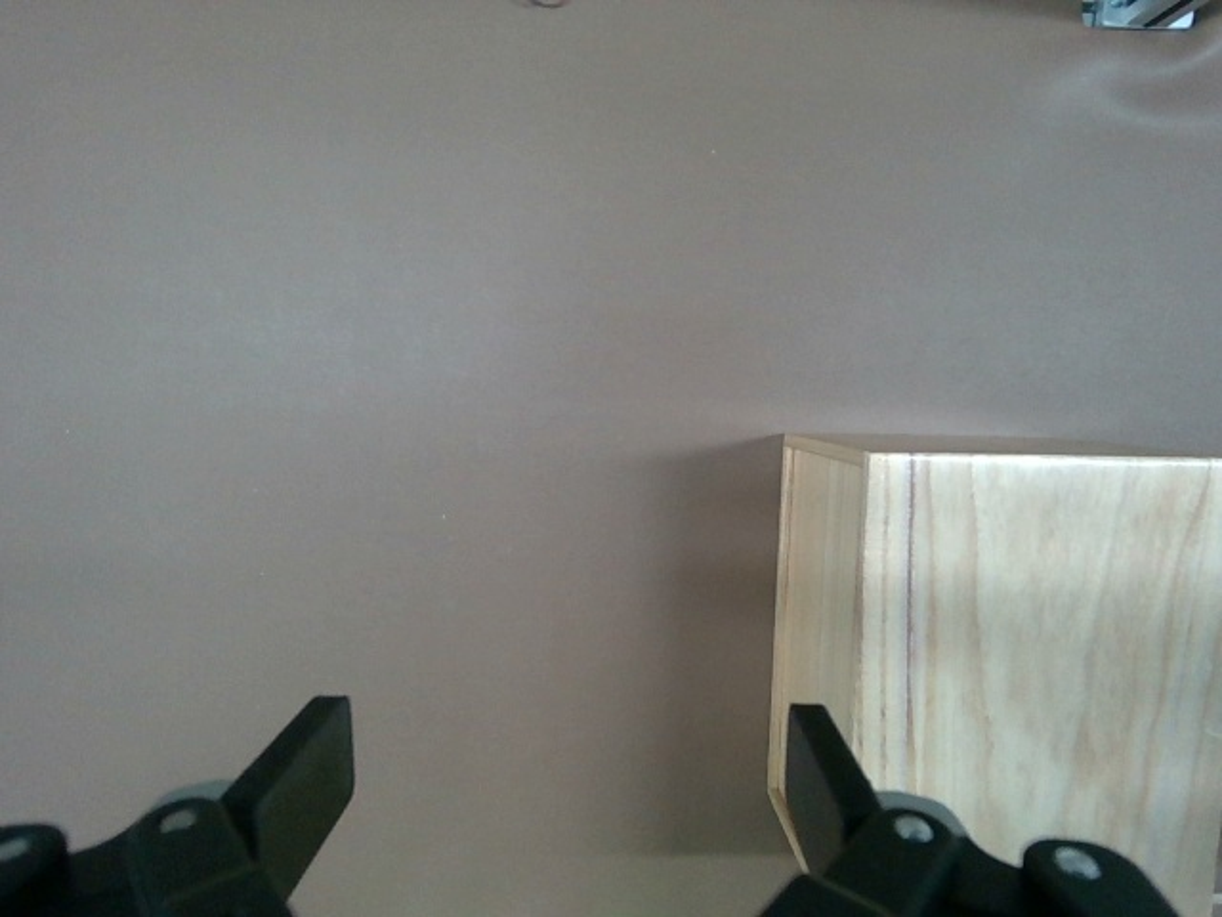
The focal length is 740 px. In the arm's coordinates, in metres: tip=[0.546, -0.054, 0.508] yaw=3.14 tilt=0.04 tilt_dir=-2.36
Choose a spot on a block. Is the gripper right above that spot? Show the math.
Block: at (999, 606)
Where the gripper would land: (589, 502)
Offset right in the image ≈ 0.267 m
Offset up in the image ≈ -0.053 m
Image right, in the arm's axes = (cos(yaw), sin(yaw)) = (cos(3.14), sin(3.14)) = (-1.000, 0.002)
Image up, in the arm's axes = (-sin(yaw), cos(yaw)) = (-0.002, -1.000)
Move = offset right × image right + offset up × image up = 0.267 × (-1.000, 0.002) + (-0.053) × (-0.002, -1.000) = (-0.267, 0.054) m
New position = tip + move = (0.546, -0.054) + (-0.267, 0.054) = (0.279, 0.000) m
Length of the move = √((-0.267)² + 0.054²) = 0.272 m
Lined up (within 0.02 m)? 0.272 ≥ 0.02, so no
